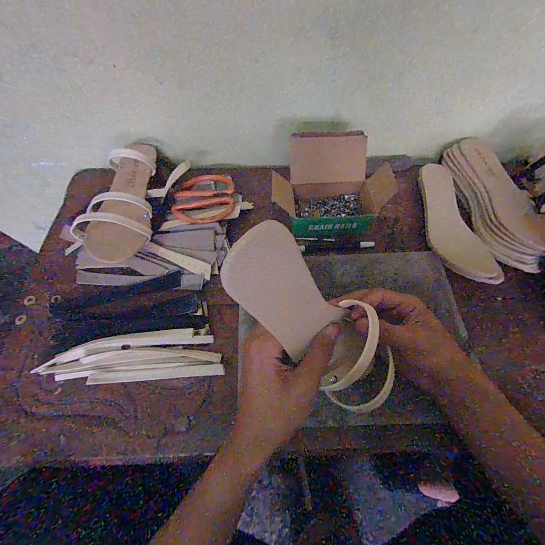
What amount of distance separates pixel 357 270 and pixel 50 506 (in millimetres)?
396

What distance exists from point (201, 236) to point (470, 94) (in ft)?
1.55

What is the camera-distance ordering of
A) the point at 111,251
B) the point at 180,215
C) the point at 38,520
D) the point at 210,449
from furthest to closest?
1. the point at 180,215
2. the point at 111,251
3. the point at 210,449
4. the point at 38,520

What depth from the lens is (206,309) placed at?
342 mm

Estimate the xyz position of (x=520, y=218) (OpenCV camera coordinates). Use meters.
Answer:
(0.340, -0.074, 0.348)

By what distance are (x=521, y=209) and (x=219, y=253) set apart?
430 mm

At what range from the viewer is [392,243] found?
390 millimetres

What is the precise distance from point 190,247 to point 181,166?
0.425 ft

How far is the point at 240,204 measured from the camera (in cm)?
39.9

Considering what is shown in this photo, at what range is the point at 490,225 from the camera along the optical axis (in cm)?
37.1

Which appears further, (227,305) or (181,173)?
(181,173)

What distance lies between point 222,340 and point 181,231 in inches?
6.63

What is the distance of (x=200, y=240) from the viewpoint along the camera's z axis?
0.37 meters

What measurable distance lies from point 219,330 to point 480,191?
0.45 m

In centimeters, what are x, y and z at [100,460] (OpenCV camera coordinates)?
(-16.3, 17.9, 24.0)

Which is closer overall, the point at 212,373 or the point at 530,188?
the point at 212,373

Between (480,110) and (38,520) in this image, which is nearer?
(38,520)

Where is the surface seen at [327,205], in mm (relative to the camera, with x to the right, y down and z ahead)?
(89, -108, 411)

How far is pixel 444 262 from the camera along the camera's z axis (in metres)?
0.36

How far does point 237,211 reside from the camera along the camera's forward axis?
38.4 centimetres

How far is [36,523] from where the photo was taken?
0.18 metres

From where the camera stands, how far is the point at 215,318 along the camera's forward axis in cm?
33.3

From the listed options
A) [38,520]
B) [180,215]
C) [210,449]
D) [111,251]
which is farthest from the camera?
[180,215]
